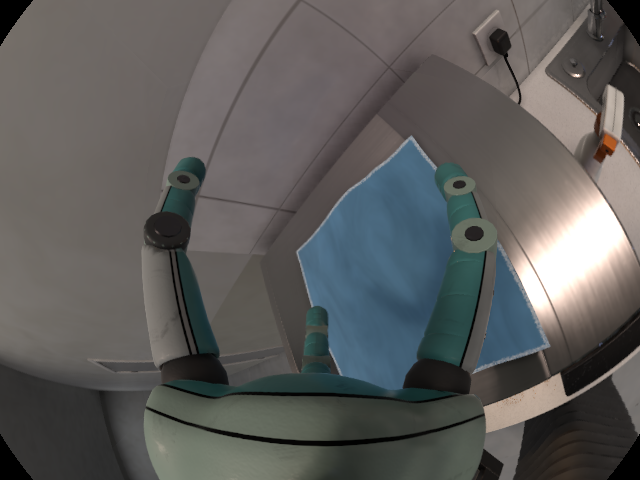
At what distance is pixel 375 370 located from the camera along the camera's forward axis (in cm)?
22.9

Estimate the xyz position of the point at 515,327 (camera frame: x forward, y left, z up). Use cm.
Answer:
(12.6, -16.1, -7.2)

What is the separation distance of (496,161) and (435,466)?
22.0 centimetres

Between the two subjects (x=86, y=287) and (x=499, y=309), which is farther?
(x=86, y=287)

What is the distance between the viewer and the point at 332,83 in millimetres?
237

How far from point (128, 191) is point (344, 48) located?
35.0 centimetres

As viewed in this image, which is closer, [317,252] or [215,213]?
[317,252]

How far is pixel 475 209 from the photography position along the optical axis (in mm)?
73

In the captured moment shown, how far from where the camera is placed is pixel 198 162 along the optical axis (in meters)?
0.103

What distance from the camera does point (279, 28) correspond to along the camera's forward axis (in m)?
0.159

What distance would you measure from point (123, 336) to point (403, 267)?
43.94 inches

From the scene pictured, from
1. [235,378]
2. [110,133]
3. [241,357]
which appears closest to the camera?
[110,133]

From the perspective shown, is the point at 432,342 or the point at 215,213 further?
the point at 215,213

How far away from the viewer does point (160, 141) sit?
0.214 m

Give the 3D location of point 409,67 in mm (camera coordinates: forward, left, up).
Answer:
(236, -127, 244)

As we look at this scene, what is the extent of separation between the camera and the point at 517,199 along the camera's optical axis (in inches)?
5.40

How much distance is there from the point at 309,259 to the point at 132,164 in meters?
0.295

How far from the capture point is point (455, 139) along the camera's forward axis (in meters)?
0.182

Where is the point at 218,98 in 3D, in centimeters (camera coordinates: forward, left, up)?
(20.4, 11.6, 16.2)

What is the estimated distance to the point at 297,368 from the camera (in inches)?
13.62

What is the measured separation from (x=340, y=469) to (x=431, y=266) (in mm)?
209

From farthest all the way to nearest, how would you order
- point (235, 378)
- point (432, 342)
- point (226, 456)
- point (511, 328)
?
point (235, 378) → point (511, 328) → point (432, 342) → point (226, 456)

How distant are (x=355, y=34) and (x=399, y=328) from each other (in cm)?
33.8
